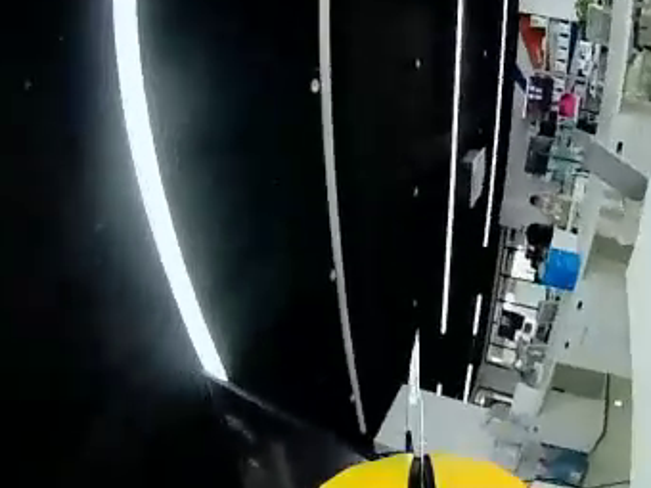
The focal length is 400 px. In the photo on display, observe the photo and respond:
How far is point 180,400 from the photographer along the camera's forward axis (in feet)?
7.299

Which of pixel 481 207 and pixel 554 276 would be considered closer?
pixel 554 276

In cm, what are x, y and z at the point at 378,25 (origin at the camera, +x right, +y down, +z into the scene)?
(34.0, -182.6, 301.1)

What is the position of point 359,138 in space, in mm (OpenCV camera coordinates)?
(244, -845, 3168)

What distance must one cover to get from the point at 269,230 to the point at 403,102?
70.85 inches

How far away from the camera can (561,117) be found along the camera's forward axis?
4.035 metres

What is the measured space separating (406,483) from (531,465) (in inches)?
162.38

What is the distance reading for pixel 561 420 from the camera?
114.65 inches

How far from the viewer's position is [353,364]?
12.353 feet

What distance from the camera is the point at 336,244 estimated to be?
3167mm

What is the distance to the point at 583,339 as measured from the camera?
2.387 metres

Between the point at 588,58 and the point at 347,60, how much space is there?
3.108m

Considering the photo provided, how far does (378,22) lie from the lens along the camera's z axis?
300.0cm

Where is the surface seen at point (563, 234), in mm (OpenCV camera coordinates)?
(1857, -103, 2786)

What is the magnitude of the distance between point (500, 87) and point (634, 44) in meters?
2.164

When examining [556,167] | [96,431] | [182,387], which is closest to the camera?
[96,431]

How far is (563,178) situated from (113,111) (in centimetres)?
504.0

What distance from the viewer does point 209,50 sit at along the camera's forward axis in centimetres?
200.4

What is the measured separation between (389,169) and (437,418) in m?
2.772

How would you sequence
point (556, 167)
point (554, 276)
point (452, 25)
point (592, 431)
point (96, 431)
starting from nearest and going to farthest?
point (96, 431) → point (554, 276) → point (592, 431) → point (452, 25) → point (556, 167)

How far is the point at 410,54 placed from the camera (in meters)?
3.413

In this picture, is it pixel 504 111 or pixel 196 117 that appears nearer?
pixel 196 117

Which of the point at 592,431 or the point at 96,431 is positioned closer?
the point at 96,431
